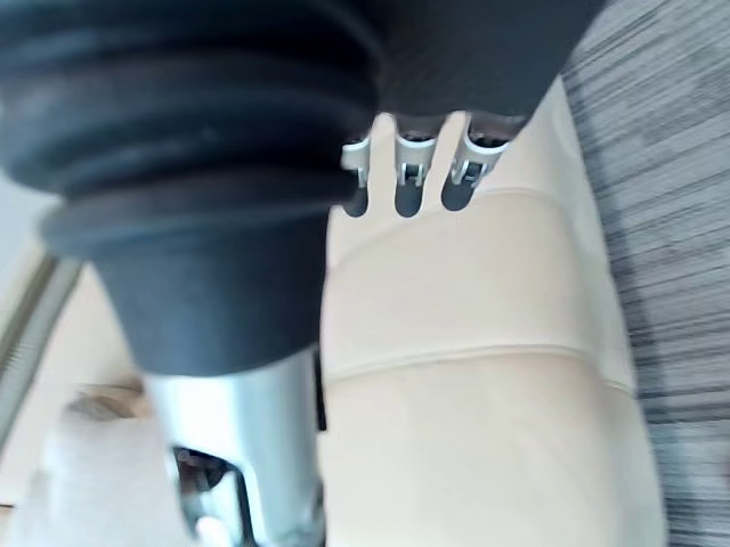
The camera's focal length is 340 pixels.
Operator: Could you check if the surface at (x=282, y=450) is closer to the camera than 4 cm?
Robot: Nope.
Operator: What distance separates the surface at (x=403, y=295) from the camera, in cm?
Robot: It's 39.0 cm away.
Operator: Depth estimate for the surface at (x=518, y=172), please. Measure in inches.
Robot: Close to 14.8 in.
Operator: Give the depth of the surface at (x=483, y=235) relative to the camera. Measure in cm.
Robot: 35.3 cm, roughly.
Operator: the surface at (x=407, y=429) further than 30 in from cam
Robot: Nope.
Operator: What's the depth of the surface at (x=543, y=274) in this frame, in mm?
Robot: I'd say 321 mm.
